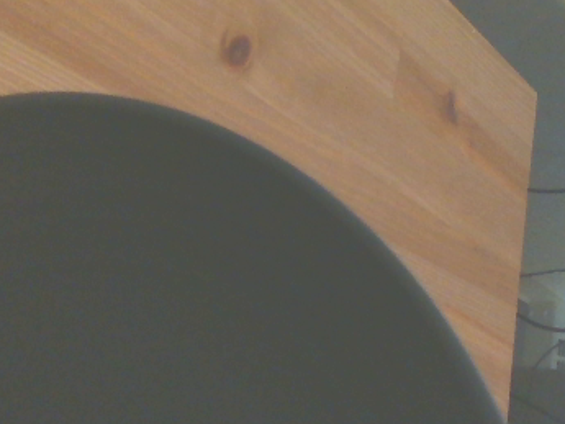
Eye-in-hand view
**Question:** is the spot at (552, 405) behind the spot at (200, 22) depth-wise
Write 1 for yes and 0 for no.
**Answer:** 1

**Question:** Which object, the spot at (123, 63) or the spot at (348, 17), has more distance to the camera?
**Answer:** the spot at (348, 17)

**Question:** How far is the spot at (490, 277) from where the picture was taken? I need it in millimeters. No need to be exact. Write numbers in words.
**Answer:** six hundred twenty-two millimetres

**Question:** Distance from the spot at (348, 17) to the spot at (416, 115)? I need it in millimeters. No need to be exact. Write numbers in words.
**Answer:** eighty-one millimetres

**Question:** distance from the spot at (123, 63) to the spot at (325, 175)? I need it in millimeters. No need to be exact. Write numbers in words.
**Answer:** one hundred thirty-five millimetres

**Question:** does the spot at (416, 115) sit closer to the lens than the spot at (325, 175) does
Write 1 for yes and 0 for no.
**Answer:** 0

